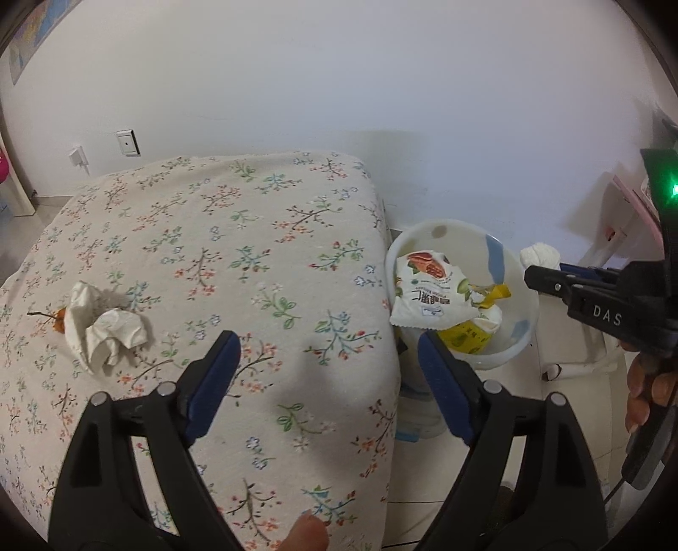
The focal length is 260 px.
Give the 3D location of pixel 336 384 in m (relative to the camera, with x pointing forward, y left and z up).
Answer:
(0.166, -0.006, -0.080)

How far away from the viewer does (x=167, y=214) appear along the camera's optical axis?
0.279 m

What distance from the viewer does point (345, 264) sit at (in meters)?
0.231

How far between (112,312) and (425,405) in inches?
15.86

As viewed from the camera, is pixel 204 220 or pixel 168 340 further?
pixel 204 220

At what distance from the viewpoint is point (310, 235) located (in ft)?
0.834

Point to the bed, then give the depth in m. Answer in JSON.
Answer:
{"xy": [254, 254], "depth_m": 0.239}

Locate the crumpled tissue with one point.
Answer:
(102, 331)

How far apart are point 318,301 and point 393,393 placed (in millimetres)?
95

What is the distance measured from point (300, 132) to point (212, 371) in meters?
0.503

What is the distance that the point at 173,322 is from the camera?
192 millimetres

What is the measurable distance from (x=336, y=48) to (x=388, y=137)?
0.655ft

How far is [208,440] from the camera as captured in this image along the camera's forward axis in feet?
0.438

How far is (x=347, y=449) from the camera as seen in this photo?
0.135 m

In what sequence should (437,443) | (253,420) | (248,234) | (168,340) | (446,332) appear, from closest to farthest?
(253,420) < (168,340) < (446,332) < (248,234) < (437,443)

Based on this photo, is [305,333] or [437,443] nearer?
[305,333]

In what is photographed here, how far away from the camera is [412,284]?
0.231 meters

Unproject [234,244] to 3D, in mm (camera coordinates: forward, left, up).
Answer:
(247, 93, 22)

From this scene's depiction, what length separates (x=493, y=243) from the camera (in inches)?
11.16
